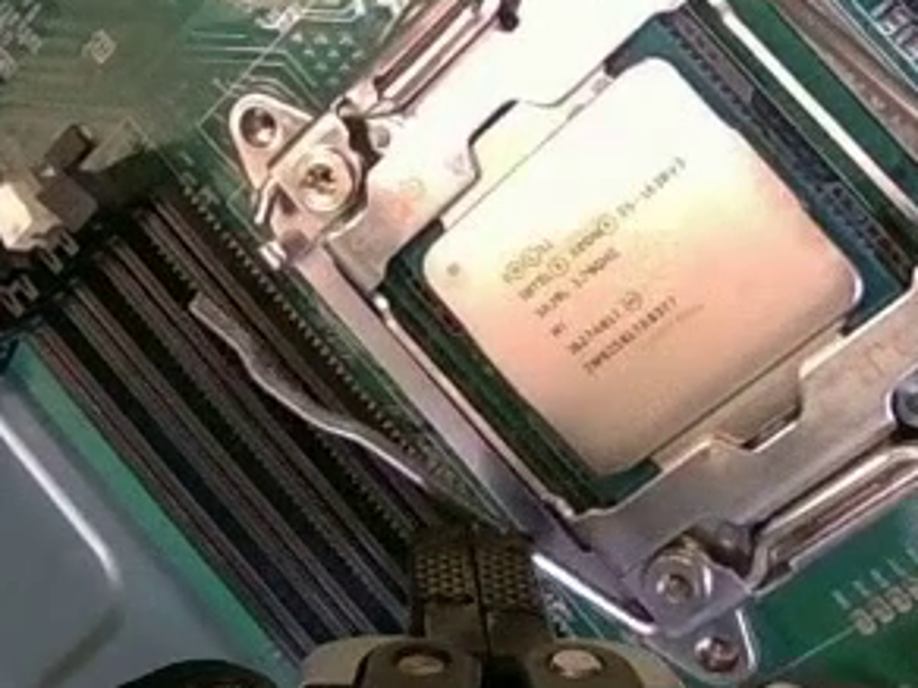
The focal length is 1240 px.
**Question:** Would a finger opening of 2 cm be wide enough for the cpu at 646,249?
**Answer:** no

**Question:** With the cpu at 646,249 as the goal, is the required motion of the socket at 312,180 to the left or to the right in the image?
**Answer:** right

